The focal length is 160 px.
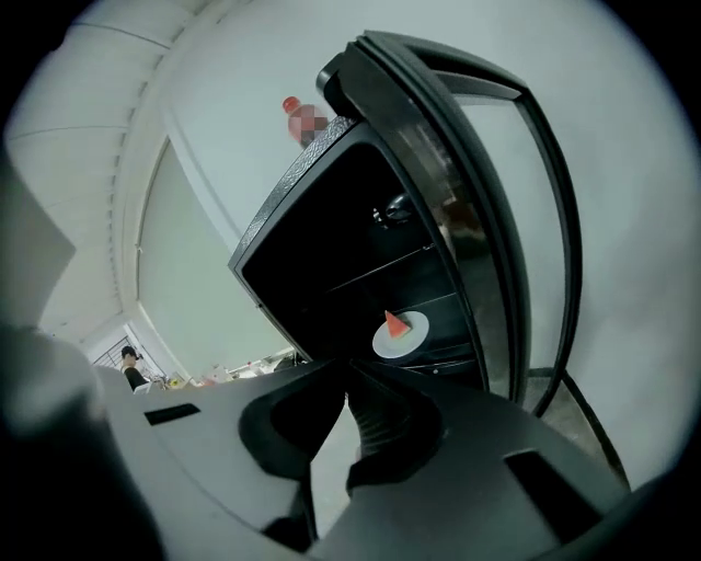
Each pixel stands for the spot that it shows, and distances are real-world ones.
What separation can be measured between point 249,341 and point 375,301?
123.2cm

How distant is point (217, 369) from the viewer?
1613mm

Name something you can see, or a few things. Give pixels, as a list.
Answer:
- plate (400, 336)

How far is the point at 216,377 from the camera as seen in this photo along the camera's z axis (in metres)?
1.532

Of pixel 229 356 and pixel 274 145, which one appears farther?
pixel 229 356

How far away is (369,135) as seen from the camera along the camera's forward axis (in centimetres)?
11.4

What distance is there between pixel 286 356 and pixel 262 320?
0.336 m

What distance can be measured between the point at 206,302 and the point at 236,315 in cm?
37.7

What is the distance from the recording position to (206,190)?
2.086ft

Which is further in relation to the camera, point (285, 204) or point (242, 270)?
point (242, 270)

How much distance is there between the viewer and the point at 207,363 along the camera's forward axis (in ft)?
5.555

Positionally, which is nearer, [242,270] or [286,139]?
[242,270]

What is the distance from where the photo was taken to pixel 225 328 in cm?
124.1

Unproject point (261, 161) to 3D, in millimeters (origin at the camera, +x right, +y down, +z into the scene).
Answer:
(-351, -471, 524)

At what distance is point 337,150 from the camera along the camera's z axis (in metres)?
0.136

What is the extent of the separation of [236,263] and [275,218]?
167 mm

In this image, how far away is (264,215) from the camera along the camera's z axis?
0.211 meters

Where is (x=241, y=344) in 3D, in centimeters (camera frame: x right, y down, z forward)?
(-97.9, 57.7, 128.2)
